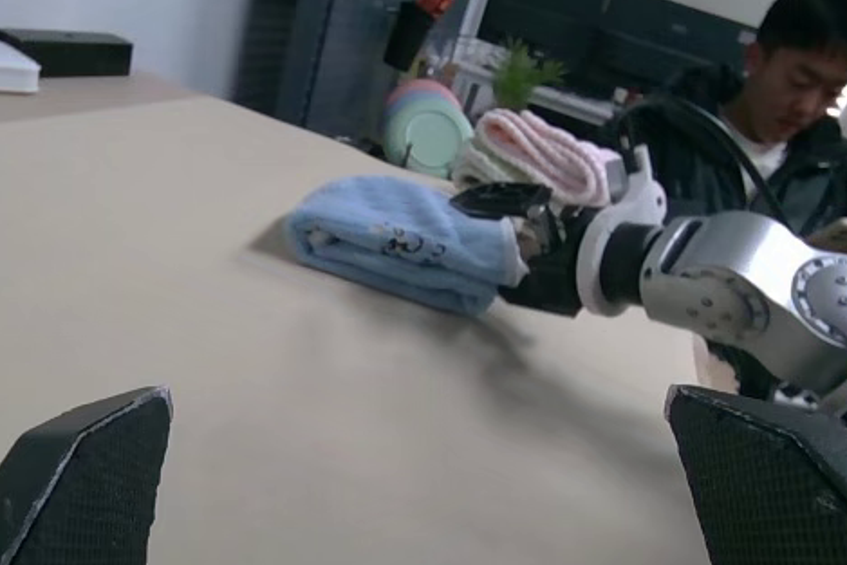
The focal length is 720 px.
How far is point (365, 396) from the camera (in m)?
0.363
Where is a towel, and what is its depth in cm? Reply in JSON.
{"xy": [392, 237], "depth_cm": 48.4}
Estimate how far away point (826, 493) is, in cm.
6.8
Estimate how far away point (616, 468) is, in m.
0.369
